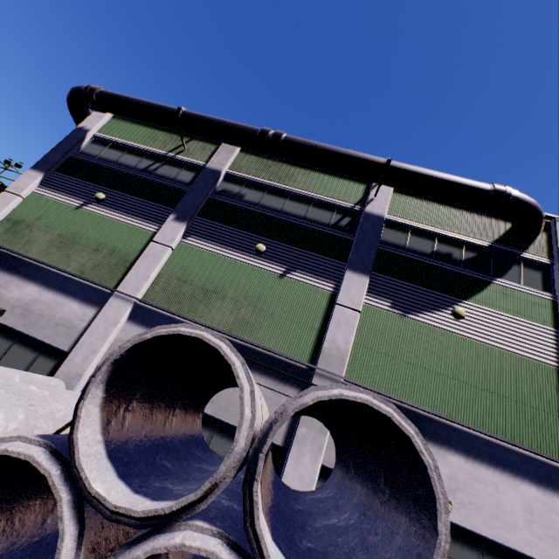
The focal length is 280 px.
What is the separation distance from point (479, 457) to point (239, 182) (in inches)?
549

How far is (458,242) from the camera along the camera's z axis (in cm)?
1219

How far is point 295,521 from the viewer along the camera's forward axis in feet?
14.9

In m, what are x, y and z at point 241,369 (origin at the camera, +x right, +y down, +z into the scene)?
(-0.46, 1.09, 3.39)

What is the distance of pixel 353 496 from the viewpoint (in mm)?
5102

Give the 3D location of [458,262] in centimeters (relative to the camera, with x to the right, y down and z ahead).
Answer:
(752, -71, 1171)

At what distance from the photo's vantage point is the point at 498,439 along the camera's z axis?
27.9ft

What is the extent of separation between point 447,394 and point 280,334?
5.84 metres

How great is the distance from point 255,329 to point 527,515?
9.42 metres

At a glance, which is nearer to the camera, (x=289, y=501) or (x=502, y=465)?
(x=289, y=501)

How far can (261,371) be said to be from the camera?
31.2 feet

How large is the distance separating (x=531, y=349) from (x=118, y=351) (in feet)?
41.9

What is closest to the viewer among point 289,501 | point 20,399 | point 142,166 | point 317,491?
point 20,399

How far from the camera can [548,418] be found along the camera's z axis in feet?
29.1

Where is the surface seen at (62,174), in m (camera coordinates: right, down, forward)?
(-10.77, -5.22, 13.87)

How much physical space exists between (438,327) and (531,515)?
5.51 meters

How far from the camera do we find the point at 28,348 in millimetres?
9977

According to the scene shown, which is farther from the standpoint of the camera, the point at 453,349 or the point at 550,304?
the point at 550,304

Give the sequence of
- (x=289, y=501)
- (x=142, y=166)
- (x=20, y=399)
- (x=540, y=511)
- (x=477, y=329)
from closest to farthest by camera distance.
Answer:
(x=20, y=399) → (x=289, y=501) → (x=540, y=511) → (x=477, y=329) → (x=142, y=166)

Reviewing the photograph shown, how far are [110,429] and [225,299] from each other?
7.28m

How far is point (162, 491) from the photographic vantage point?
135 inches

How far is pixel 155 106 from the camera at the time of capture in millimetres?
13641

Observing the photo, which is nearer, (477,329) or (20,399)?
(20,399)
